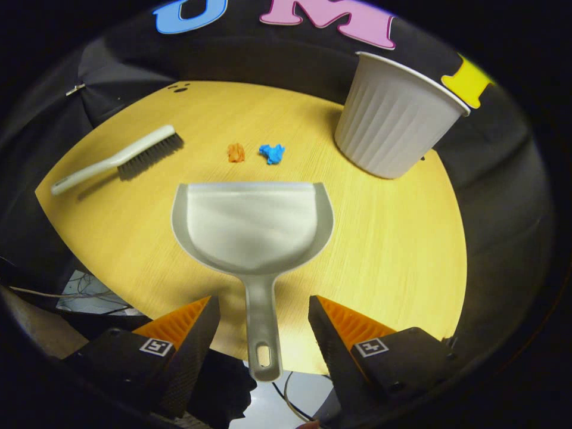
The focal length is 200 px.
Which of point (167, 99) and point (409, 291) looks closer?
point (409, 291)

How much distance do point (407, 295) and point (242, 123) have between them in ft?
1.686

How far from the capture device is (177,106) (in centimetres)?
42.7

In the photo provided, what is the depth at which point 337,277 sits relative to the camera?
24.1 centimetres

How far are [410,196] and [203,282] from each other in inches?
17.00

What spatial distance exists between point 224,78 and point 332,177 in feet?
2.088

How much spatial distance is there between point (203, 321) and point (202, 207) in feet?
0.626

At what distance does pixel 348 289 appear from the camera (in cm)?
23.4

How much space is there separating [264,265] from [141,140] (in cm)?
31.7

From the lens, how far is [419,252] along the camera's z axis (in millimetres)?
285

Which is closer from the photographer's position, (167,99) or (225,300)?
(225,300)

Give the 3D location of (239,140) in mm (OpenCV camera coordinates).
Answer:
(-92, -173, 354)

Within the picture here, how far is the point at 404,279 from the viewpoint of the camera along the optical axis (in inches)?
9.99

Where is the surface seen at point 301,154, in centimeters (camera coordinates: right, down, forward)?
(3.3, -13.3, 35.7)

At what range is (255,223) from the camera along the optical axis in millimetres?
257

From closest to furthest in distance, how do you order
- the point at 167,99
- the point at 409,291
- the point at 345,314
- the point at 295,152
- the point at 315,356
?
the point at 345,314 → the point at 315,356 → the point at 409,291 → the point at 295,152 → the point at 167,99

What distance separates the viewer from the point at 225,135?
1.173 feet

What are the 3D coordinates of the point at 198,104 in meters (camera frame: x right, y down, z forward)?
(-0.249, -0.379, 0.438)

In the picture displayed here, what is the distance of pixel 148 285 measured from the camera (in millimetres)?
186

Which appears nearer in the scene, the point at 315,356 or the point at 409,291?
the point at 315,356

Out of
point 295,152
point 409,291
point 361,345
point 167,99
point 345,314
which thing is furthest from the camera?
point 167,99

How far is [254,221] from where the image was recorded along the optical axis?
10.14 inches

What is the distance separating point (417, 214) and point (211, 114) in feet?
1.815
